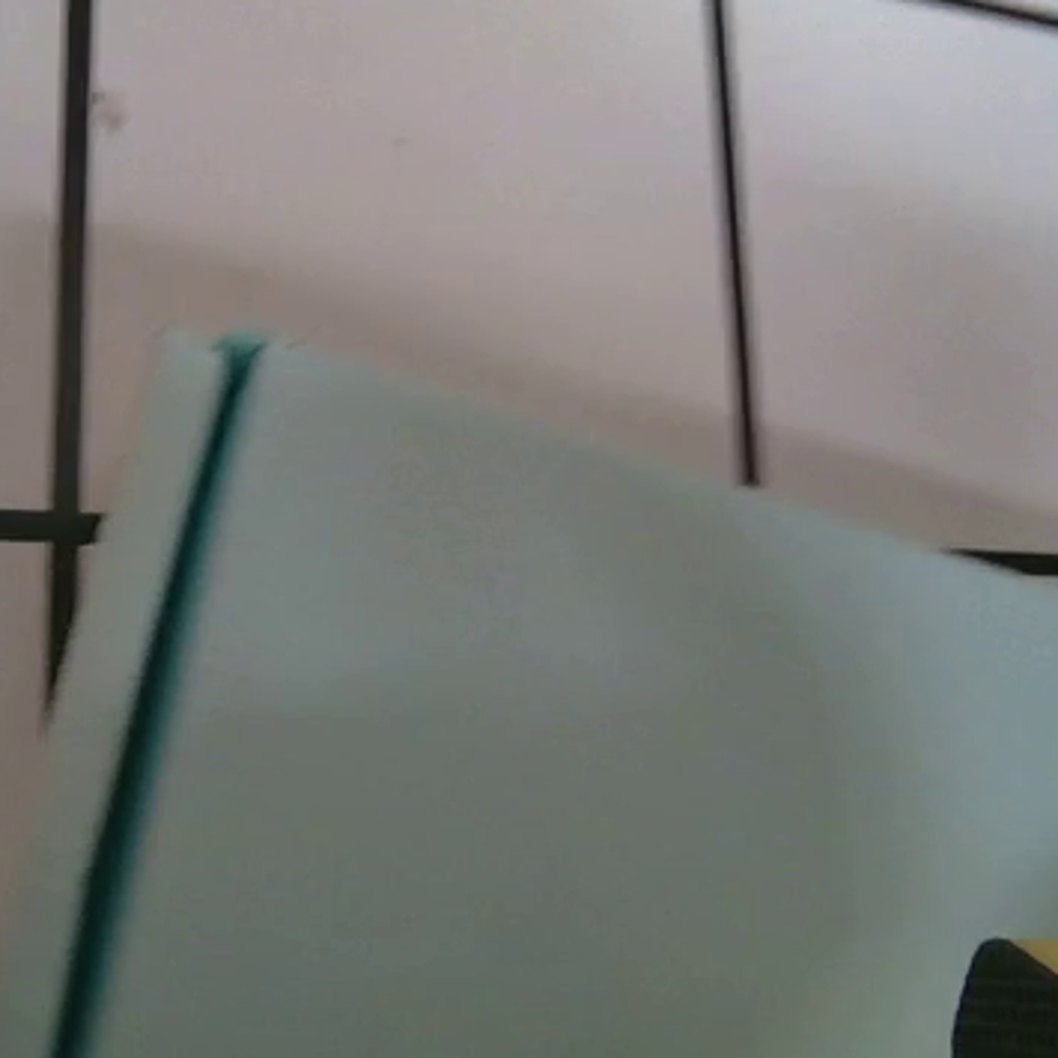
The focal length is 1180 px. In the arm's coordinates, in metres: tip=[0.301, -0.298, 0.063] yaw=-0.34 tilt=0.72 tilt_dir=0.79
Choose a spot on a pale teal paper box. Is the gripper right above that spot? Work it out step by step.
Pale teal paper box: pixel (618, 916)
Where the gripper would land: (327, 962)
Error right in the picture ≈ 0.031 m
Error up in the picture ≈ 0.002 m
Picture right, in the arm's axes = (cos(yaw), sin(yaw)) = (cos(-0.34), sin(-0.34)) = (0.943, -0.333)
Picture up, in the arm's axes = (-sin(yaw), cos(yaw)) = (0.333, 0.943)
Move = error right * picture right + error up * picture up = 0.031 * (0.943, -0.333) + 0.002 * (0.333, 0.943) = (0.030, -0.008) m
Goal = tip + move = (0.301, -0.298) + (0.030, -0.008) = (0.331, -0.306) m
Length of the move = sqrt(0.030^2 + (-0.008)^2) = 0.031 m
Lined up (within 0.02 m)? 0.031 >= 0.02, so no
